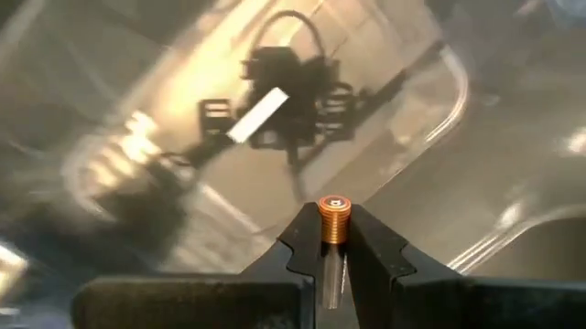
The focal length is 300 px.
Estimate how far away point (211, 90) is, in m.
0.17
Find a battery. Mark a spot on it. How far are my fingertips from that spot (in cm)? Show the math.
Where the fingertips would meet: at (323, 219), depth ≈ 11.0 cm
Battery: at (334, 219), depth ≈ 8.9 cm
Forward = object depth − fingertip depth = 8.9 − 11.0 = -2.1 cm
Right of the fingertips ≈ 0.2 cm
Down from the fingertips ≈ -0.3 cm
Total distance = √(forward² + right² + down²) = √((-2.1)² + 0.2² + (-0.3)²) = 2.1 cm
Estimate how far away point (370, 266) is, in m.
0.07
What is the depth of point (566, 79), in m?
0.19
